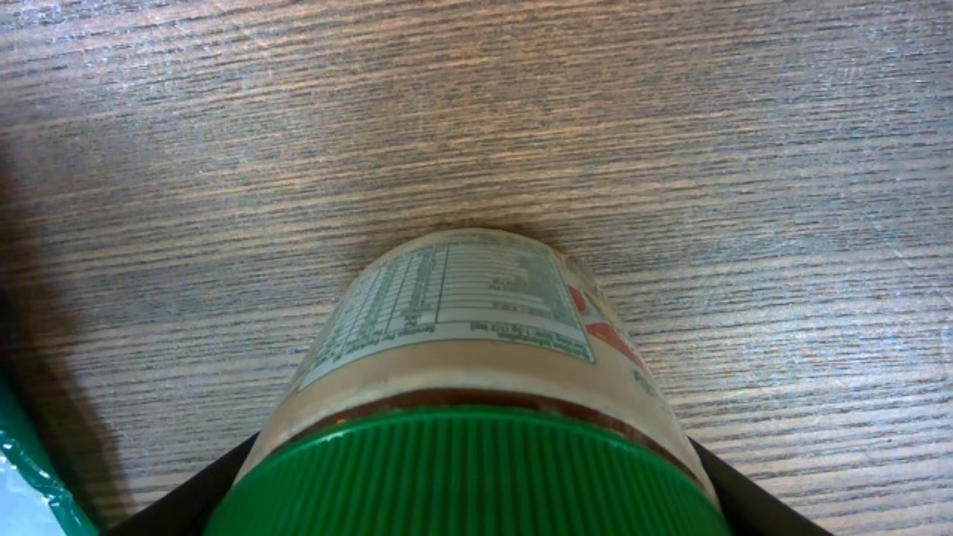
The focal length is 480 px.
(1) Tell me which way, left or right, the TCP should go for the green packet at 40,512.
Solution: left
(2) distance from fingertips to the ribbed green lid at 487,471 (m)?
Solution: 0.050
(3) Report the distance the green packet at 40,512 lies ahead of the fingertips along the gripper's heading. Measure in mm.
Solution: 15
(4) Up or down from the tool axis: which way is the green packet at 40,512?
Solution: down
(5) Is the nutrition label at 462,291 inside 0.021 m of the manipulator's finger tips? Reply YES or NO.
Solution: NO
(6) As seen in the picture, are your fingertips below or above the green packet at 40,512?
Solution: above
